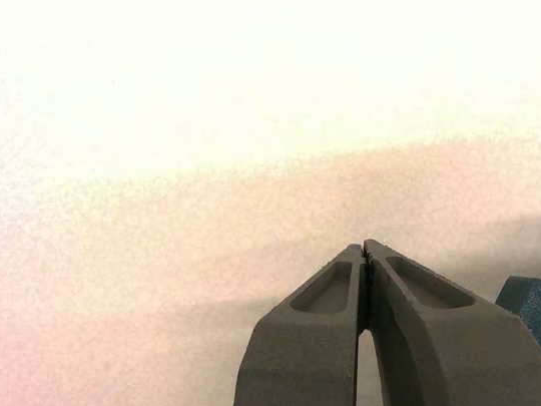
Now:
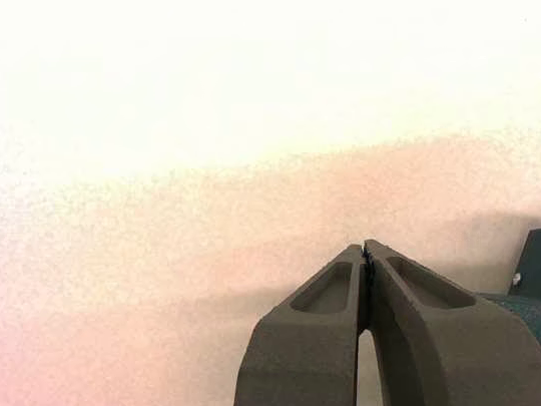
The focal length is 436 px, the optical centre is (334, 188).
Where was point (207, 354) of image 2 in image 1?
[233, 360]
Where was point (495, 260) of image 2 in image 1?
out of view
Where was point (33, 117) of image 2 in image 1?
[55, 110]
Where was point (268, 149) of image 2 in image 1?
[299, 145]
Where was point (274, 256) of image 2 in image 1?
[303, 257]
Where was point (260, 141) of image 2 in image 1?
[290, 137]
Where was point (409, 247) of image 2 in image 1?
[446, 248]
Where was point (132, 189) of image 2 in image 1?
[156, 186]
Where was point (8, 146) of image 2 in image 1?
[29, 140]
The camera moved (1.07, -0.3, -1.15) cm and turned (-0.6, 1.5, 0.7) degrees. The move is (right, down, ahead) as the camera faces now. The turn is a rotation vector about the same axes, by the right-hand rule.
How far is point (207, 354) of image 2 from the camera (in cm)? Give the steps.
Match in image 1: (233, 360)
Lens distortion: small
With the camera's turn undone = (233, 360) rotated by (0.6, -1.5, -0.7) degrees = (223, 357)
Shift in x = 223 - 207 = 16 px
Pixels from centre = 223 - 334 = -111 px
Depth = (focal length · move right - pixels from centre · move ahead) / shift = (436 · 1.07 - (-111) · (-1.15)) / 16 = (466.52 - 127.65) / 16 = 338.87 / 16 = 21.2 cm
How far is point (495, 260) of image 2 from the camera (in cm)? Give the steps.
Match in image 1: out of view, so can't triangulate
Depth ≈ 21.1 cm
